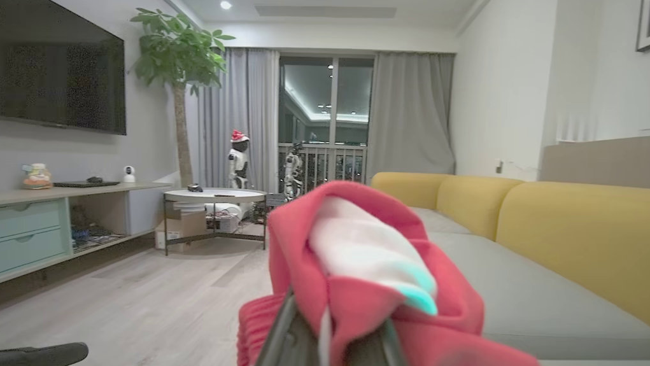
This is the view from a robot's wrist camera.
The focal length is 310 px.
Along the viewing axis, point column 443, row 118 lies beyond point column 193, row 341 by 8 feet.
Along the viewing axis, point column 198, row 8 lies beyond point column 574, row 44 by 6 feet.
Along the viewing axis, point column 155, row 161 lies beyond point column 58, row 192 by 4 feet.
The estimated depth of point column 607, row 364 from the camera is 2 feet.
